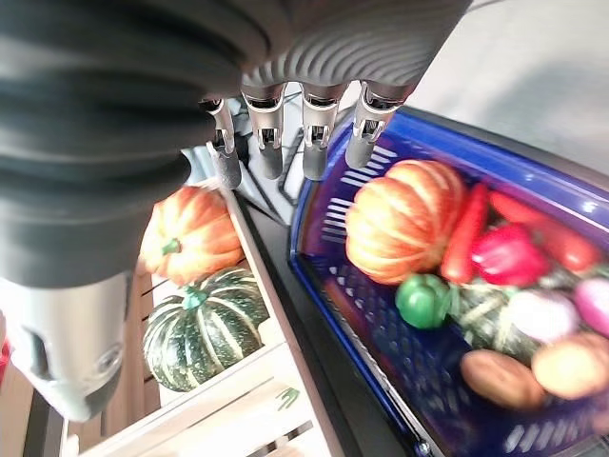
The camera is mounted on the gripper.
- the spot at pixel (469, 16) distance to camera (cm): 79.6
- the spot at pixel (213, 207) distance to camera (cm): 63.1
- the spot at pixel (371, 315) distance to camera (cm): 51.9
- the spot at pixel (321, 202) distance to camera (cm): 56.1
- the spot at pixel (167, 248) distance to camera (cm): 58.8
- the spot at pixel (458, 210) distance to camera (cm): 51.5
